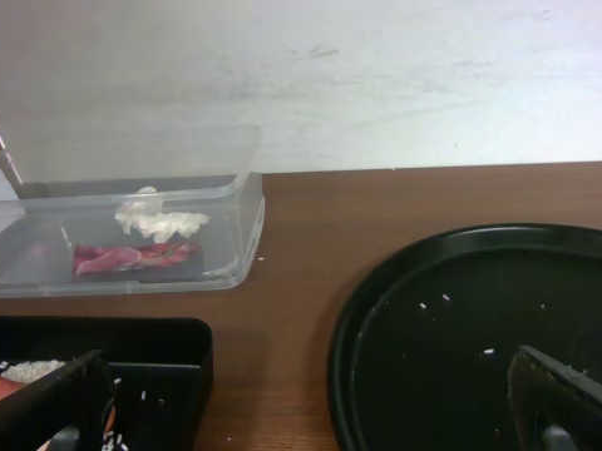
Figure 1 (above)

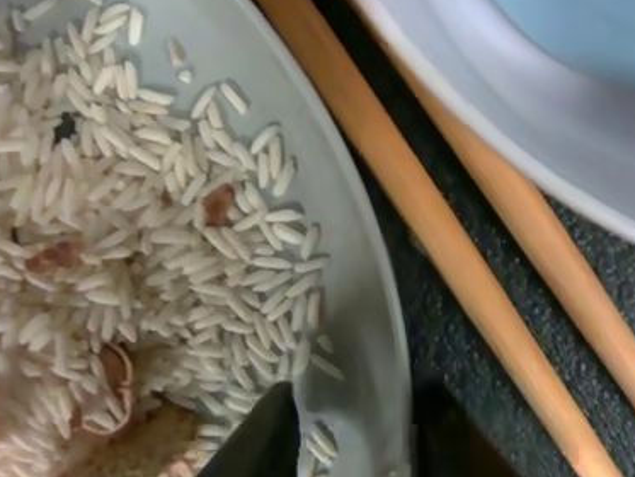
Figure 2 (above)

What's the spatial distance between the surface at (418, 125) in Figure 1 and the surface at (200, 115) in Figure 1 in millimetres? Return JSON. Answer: {"estimate_mm": 315}
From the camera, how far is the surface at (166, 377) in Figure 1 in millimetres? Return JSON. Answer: {"estimate_mm": 306}
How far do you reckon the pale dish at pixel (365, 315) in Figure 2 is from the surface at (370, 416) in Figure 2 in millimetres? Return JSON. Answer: {"estimate_mm": 19}
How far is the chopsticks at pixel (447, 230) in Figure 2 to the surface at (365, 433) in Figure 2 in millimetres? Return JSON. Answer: {"estimate_mm": 40}
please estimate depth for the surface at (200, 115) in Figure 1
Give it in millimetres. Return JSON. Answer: {"estimate_mm": 598}
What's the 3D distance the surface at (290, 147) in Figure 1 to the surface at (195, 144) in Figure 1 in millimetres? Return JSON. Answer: {"estimate_mm": 145}
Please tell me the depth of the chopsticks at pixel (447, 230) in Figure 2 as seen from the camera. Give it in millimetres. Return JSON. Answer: {"estimate_mm": 93}
